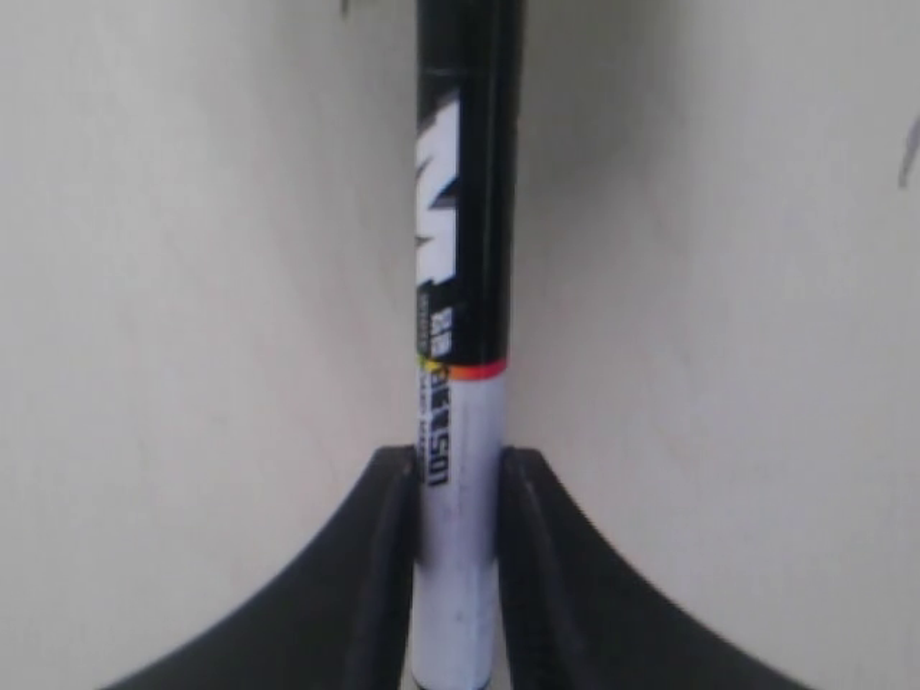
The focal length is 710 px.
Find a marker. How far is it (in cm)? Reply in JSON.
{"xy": [467, 36], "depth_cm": 8.7}
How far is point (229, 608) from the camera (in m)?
0.15
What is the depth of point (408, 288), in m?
0.13
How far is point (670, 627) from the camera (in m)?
0.07
